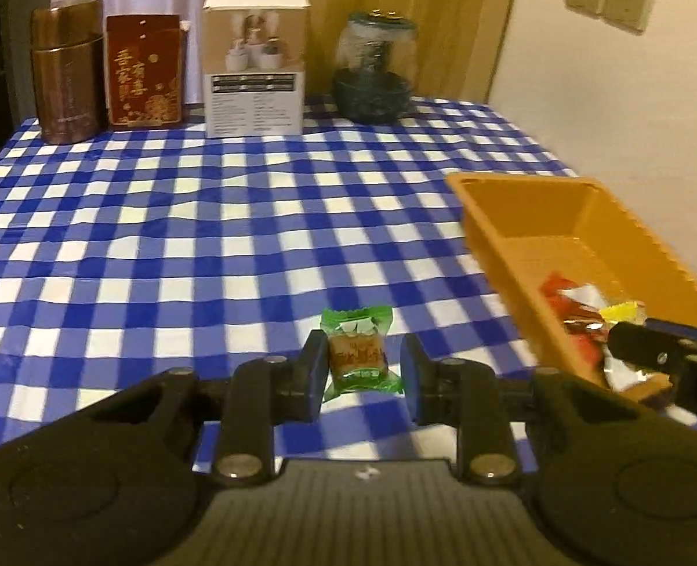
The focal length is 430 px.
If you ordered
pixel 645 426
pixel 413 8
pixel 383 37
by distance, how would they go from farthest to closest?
1. pixel 413 8
2. pixel 383 37
3. pixel 645 426

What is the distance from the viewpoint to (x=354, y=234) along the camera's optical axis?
1.384 ft

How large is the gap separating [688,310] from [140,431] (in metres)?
0.439

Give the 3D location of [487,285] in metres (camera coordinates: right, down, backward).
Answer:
(0.128, 0.004, -0.387)

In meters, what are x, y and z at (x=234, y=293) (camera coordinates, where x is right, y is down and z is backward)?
(-0.093, 0.009, -0.347)

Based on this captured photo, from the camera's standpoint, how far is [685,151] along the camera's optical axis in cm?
40.5

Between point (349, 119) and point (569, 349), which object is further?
point (349, 119)

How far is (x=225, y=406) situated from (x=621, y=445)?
0.075 metres

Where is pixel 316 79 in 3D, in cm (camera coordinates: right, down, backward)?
(-5.5, -33.6, -66.3)

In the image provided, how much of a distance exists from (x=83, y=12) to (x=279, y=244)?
0.417 metres

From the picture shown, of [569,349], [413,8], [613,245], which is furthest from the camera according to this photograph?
[413,8]

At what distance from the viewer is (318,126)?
605mm

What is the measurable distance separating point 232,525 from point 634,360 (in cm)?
18.5

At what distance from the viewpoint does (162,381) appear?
90 mm

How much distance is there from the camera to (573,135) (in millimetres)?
594

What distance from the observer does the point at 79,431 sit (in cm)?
6.5

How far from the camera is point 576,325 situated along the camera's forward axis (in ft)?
0.999

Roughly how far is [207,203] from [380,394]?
0.273 m

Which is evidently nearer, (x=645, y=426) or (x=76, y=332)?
(x=645, y=426)

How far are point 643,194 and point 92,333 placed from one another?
0.652m

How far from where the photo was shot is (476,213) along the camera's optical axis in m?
0.353

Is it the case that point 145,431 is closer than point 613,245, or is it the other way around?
point 145,431

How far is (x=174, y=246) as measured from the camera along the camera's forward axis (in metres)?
0.377
